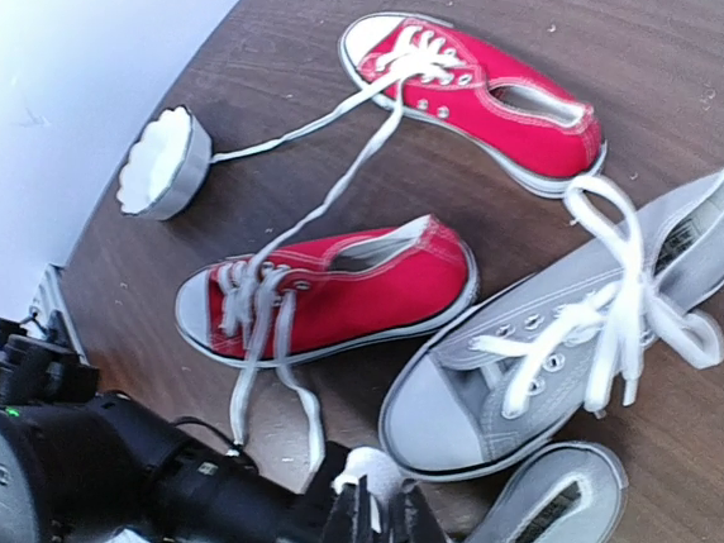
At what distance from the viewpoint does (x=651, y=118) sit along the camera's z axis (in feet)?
0.80

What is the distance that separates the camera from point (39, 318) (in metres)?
0.59

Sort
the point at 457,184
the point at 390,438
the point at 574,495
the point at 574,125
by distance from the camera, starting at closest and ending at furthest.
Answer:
1. the point at 574,495
2. the point at 574,125
3. the point at 390,438
4. the point at 457,184

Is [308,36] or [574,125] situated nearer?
[574,125]

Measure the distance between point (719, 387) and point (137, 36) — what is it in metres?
0.78

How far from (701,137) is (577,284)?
0.535ft

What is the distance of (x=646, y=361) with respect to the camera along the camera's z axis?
0.21 metres

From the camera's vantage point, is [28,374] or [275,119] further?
[275,119]

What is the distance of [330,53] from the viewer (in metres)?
0.41

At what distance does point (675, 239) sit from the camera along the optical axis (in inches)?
7.03

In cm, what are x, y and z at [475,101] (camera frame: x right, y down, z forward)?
(7.1, -10.7, 25.1)

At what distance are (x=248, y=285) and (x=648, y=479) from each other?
0.29 meters

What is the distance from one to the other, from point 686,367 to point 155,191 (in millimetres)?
508

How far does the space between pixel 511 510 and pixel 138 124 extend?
709mm

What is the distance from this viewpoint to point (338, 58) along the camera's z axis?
0.40 metres

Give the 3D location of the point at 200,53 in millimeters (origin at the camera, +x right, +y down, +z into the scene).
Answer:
(-245, -325, 558)

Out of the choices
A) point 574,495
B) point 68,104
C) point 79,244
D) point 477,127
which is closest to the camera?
point 574,495

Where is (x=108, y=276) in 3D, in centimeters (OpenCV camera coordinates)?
(-33.4, 0.7, 49.9)

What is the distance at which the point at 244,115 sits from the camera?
44.7 cm

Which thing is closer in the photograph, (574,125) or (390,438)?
(574,125)

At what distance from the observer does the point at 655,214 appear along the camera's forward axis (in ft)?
0.61

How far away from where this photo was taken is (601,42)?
0.902 feet

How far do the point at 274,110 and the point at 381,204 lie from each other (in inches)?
7.32
